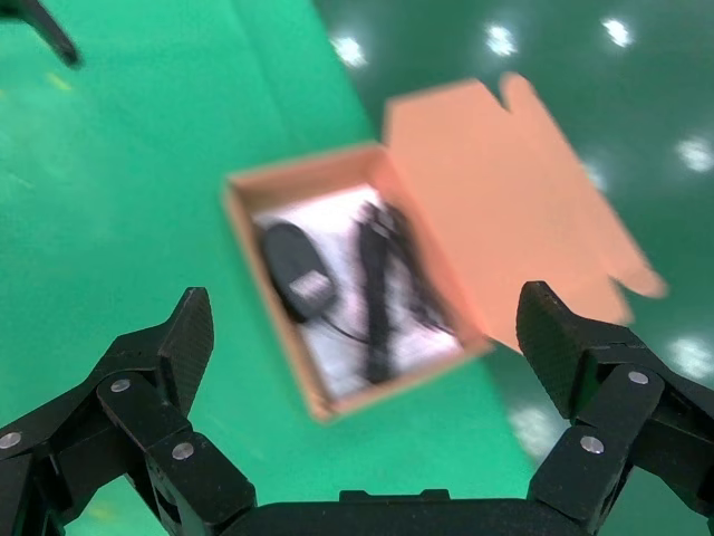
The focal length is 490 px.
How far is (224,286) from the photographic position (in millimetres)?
472

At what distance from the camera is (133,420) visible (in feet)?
0.284

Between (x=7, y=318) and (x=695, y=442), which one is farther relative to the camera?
(x=7, y=318)

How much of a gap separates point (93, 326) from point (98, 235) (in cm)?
9.0

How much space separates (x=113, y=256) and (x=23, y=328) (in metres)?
0.096

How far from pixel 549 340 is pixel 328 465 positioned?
0.352 m

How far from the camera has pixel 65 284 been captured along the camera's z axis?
0.422 metres

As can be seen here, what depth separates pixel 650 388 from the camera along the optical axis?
9.7 cm

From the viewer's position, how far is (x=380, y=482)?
448mm

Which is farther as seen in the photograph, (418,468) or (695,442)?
(418,468)

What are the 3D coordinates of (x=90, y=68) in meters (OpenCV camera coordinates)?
(-0.294, -0.220, 0.521)

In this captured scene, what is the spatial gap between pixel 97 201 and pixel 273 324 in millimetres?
210

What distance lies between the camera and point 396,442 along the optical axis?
469 mm

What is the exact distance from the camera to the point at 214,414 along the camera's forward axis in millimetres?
419

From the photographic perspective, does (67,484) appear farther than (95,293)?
No

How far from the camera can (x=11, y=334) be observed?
1.282 feet

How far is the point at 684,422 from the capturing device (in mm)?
98

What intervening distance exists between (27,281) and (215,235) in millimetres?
172

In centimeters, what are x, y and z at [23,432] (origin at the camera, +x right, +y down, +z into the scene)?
(-6.1, 3.0, 8.5)

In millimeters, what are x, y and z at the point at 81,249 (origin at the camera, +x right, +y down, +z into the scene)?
(-256, -17, 439)

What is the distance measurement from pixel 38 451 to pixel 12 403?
1.216 ft
